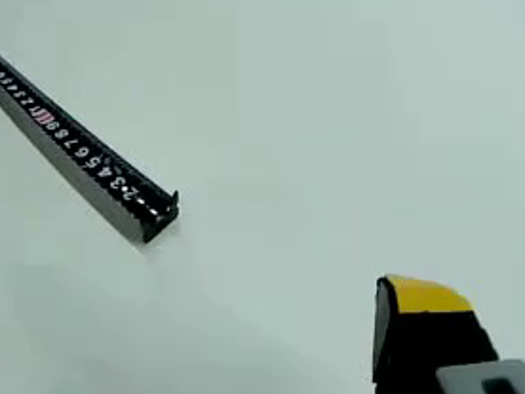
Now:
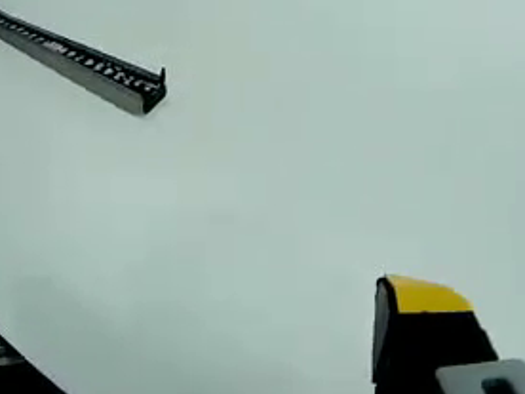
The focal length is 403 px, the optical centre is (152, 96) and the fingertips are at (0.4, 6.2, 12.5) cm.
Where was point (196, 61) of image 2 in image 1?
[214, 146]
